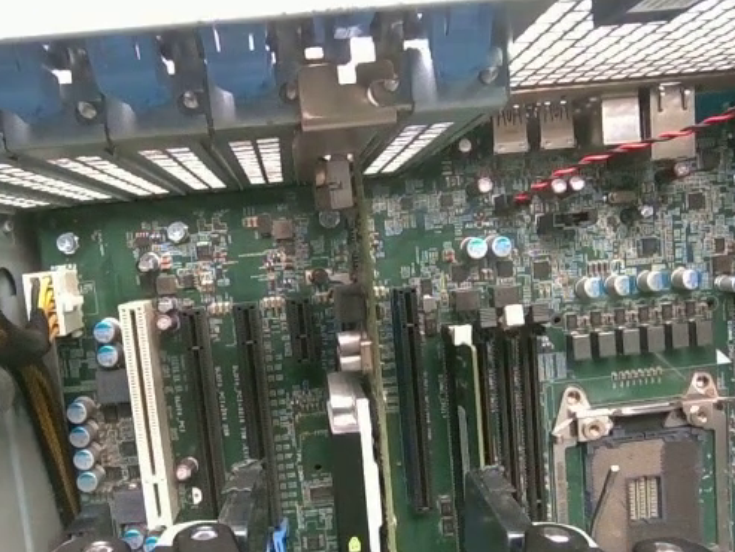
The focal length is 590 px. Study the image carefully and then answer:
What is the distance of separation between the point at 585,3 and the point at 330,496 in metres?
0.19

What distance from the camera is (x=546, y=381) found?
0.800 feet

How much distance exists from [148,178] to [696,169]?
21.3 centimetres

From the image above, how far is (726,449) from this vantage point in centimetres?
25.5

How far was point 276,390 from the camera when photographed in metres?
0.23

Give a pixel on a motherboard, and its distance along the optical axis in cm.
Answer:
[276, 431], 23.1 cm

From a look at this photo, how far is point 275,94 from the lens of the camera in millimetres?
119

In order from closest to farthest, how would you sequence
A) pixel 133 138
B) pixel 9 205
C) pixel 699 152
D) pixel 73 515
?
pixel 133 138
pixel 9 205
pixel 73 515
pixel 699 152

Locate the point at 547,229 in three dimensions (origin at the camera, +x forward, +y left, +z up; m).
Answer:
(0.239, -0.072, 0.018)

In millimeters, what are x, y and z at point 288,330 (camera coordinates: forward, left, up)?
(230, 31, -22)

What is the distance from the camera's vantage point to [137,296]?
0.22 metres

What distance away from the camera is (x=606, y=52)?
0.564ft

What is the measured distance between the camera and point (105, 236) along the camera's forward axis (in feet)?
0.72

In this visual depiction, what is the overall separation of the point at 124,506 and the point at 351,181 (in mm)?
157

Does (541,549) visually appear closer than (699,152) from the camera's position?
Yes

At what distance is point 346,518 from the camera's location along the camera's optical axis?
164mm

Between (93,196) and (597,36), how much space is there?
0.16 metres

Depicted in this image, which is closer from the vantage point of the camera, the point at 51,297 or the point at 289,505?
the point at 51,297
